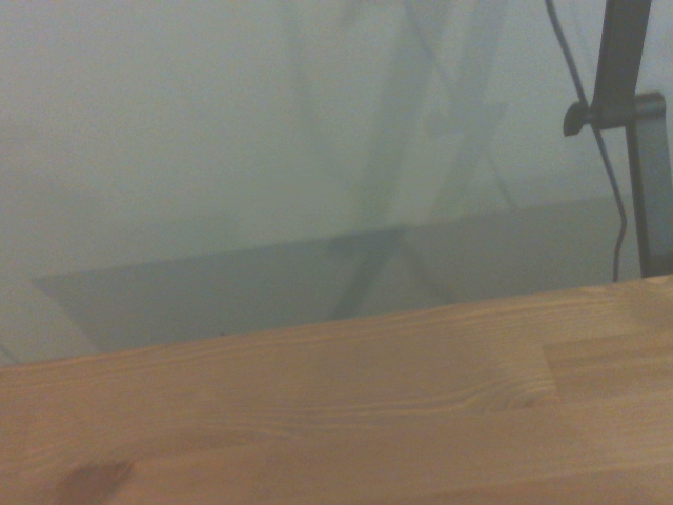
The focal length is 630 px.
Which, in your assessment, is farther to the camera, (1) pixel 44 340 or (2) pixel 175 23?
(1) pixel 44 340

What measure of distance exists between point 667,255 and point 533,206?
0.33m

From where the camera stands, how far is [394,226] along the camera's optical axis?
2.755 feet

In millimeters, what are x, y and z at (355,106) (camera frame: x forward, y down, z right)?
(688, -166, 24)

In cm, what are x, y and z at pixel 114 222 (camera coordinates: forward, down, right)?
(79.6, -4.7, -27.3)

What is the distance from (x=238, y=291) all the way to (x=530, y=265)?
42.4 cm

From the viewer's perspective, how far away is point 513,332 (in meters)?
0.45

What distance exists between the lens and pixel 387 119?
0.70 metres

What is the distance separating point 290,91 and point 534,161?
31.0 cm

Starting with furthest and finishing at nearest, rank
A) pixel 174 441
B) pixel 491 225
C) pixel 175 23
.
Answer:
pixel 491 225 > pixel 175 23 > pixel 174 441

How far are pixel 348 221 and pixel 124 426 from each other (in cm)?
44.9

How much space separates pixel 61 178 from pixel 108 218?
77 mm

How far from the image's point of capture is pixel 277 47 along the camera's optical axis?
627 mm

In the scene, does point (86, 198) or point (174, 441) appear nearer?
point (174, 441)

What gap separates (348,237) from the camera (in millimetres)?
847

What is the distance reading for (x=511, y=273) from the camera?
3.057 feet

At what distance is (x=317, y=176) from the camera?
2.493 ft

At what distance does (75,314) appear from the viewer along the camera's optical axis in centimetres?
93.0

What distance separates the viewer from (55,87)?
64.4 centimetres

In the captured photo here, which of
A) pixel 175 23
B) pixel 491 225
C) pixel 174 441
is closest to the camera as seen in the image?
pixel 174 441

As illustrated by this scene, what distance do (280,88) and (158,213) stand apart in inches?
9.32

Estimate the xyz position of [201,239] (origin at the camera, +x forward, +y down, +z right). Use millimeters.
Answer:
(830, -27, -172)
